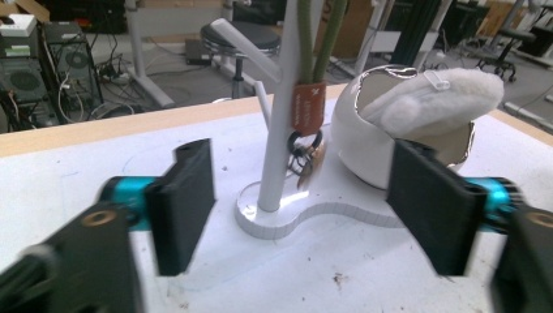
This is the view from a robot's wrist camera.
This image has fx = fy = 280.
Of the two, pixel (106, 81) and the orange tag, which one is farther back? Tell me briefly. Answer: Pixel (106, 81), it's more distant.
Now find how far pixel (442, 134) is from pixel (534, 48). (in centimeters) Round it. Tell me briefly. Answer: Looks like 452 centimeters.
